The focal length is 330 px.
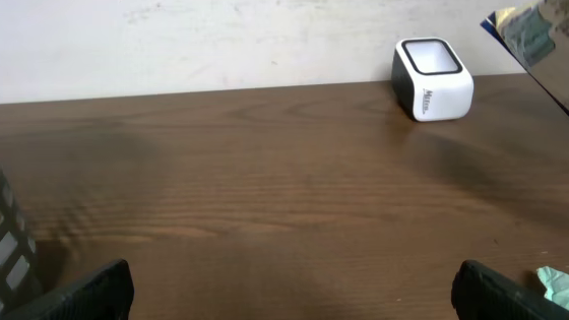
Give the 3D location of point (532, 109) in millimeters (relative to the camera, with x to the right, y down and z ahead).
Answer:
(384, -79, 498)

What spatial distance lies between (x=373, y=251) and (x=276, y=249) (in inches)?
3.40

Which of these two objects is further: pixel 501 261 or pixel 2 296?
pixel 501 261

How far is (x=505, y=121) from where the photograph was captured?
47.2cm

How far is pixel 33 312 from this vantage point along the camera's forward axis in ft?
0.206

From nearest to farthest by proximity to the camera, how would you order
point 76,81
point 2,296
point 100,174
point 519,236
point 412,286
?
point 2,296
point 412,286
point 519,236
point 100,174
point 76,81

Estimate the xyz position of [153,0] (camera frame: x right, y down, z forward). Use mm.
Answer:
(-199, -243, 503)

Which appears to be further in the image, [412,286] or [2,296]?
[412,286]

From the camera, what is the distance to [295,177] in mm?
382

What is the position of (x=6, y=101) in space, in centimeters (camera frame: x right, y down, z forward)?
(-47.8, -10.1, 57.1)

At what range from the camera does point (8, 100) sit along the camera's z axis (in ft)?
1.869

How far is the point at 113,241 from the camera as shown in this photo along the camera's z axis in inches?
12.25

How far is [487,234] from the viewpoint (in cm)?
30.2

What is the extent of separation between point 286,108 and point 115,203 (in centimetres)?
28.2

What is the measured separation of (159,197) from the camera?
361mm

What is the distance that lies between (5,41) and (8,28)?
2.1 cm

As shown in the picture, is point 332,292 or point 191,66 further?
point 191,66

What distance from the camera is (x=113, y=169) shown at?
406 mm

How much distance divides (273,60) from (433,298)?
0.443 m

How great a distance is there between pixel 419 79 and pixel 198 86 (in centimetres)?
36.2

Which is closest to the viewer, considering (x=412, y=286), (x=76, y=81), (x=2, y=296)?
(x=2, y=296)

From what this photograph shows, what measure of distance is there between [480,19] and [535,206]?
14.93 inches

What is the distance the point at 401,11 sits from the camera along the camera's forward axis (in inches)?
21.35
